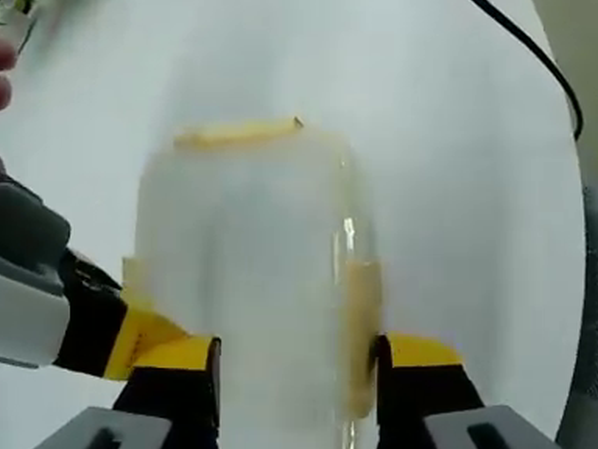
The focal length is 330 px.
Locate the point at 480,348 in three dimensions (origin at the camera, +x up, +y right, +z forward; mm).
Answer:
(-76, 105, 164)

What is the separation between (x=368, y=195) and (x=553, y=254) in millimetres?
125

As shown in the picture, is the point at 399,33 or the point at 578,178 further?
the point at 399,33

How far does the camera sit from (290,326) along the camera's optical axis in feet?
0.652

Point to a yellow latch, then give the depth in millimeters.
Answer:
(239, 134), 225 millimeters

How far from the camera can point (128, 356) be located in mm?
84

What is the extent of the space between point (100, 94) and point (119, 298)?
0.300m

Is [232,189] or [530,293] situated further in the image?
[232,189]

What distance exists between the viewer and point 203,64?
0.245 m

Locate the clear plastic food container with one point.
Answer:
(249, 275)

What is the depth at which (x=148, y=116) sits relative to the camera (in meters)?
0.255

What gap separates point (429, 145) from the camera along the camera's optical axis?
0.613 ft

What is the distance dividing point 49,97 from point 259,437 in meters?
0.456

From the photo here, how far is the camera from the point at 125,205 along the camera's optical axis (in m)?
0.249

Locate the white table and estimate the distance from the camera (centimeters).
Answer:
(335, 10), 21.6 centimeters

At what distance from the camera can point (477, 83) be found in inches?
7.11

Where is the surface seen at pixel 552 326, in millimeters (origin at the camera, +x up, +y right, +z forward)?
(-68, 152, 151)

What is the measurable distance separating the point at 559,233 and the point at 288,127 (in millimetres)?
192

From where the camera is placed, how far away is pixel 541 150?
0.164 metres
